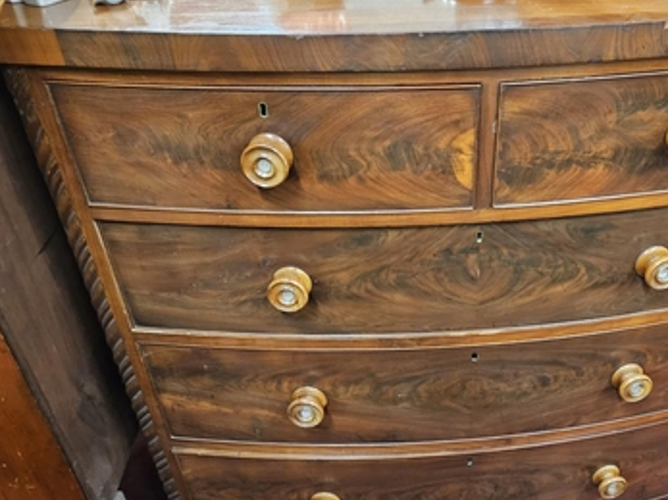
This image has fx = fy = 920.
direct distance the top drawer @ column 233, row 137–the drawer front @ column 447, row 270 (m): 0.34
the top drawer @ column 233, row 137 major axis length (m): 0.52
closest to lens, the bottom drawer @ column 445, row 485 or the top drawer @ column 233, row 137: top drawer
